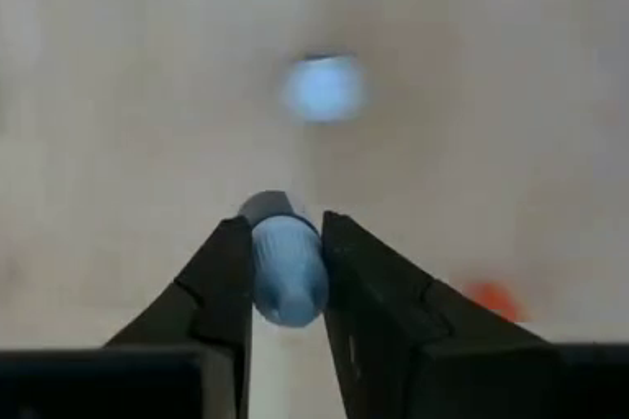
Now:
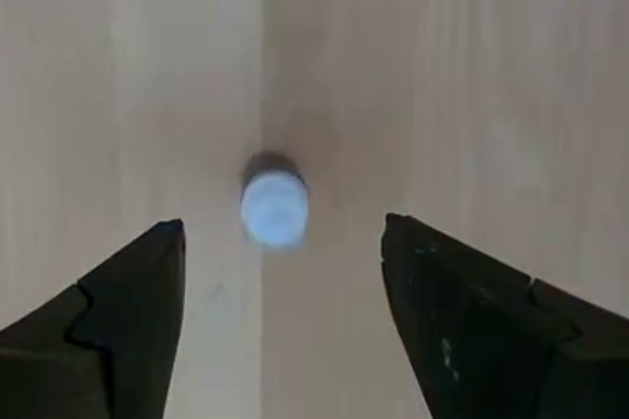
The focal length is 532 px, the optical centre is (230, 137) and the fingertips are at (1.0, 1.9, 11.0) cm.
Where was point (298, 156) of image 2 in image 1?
[342, 53]
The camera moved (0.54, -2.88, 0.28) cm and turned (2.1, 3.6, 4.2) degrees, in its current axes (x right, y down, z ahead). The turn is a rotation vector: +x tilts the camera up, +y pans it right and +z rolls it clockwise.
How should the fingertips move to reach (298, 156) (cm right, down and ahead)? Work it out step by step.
In image 1: (342, 53)
Lens distortion: small
Without the rotation = (342, 53) rotated by (-2.1, -3.6, -4.2) degrees = (301, 67)
Parallax in y = 67 - 156 = -89 px
Pixels from centre = 67 - 137 = -70 px
Depth = (focal length · move down - pixels from centre · move ahead) / parallax = (532 · (-2.88) - (-70) · 0.28) / (-89) = (-1532.16 - (-19.6)) / (-89) = -1512.56 / (-89) = 17.0 cm
Right of the camera = (x - centre x) · depth / focal length = (298 - 230) · 17.0 / 532 = 2.2 cm
Down from the camera = (y - centre y) · depth / focal length = (156 - 137) · 17.0 / 532 = 0.6 cm
From the fingertips = (right, down, depth) - fingertips = (2.2, 0.6, 17.0) - (1.0, 1.9, 11.0) = (1.2, -1.3, 6.0) cm
Between the fingers? no
